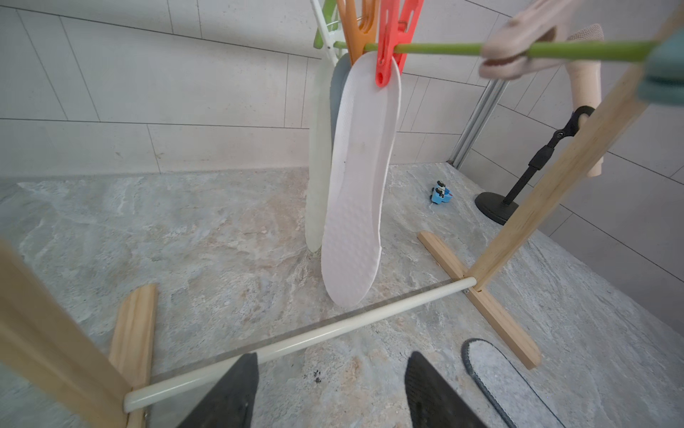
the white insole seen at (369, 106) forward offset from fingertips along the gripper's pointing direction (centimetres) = 11.8
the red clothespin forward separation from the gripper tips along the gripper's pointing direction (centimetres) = 10.0
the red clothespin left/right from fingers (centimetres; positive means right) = 3.6
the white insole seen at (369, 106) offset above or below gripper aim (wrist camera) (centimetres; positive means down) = -8.2
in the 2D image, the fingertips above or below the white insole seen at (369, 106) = below
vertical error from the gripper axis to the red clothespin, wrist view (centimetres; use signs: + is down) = -11.9
